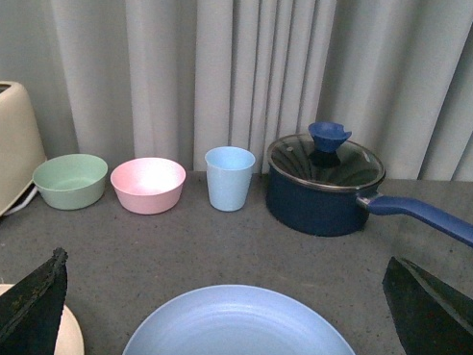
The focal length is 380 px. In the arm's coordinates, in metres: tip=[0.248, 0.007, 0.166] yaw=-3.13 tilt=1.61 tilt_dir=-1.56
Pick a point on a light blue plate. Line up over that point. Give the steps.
Light blue plate: at (239, 351)
Going straight down, the gripper lands: below the image
Offset right in the image: about 0.032 m
Offset up in the image: about 0.179 m
Image right, in the arm's axes = (cos(yaw), sin(yaw)) = (cos(-3.13), sin(-3.13)) = (-1.000, -0.012)
Image up, in the arm's axes = (-sin(yaw), cos(yaw)) = (0.012, -1.000)
Move = offset right * image right + offset up * image up = 0.032 * (-1.000, -0.012) + 0.179 * (0.012, -1.000) = (-0.030, -0.179) m
New position = tip + move = (0.248, 0.007) + (-0.030, -0.179) = (0.218, -0.172) m
Distance to move = sqrt((-0.030)^2 + (-0.179)^2) = 0.181 m
Already lined up (within 0.02 m)? 0.181 >= 0.02, so no
